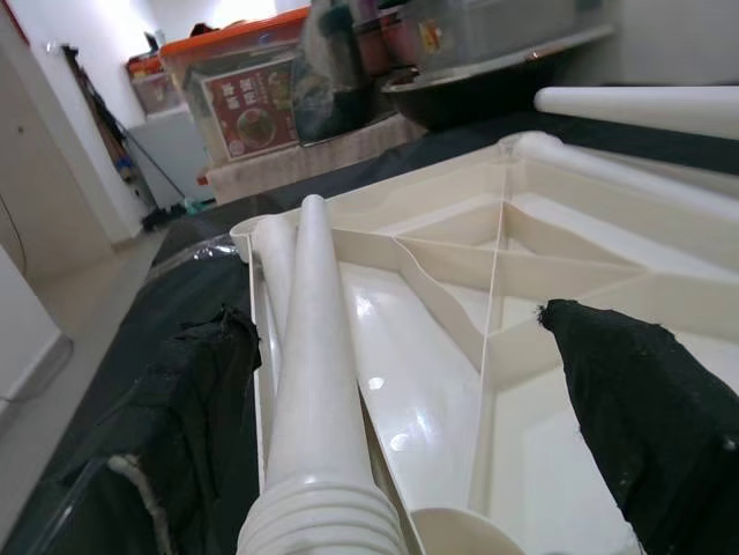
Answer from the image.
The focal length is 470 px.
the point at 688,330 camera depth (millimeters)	252
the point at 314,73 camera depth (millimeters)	1089
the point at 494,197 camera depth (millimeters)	472
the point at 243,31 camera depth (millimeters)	1035
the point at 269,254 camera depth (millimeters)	402
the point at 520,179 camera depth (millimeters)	470
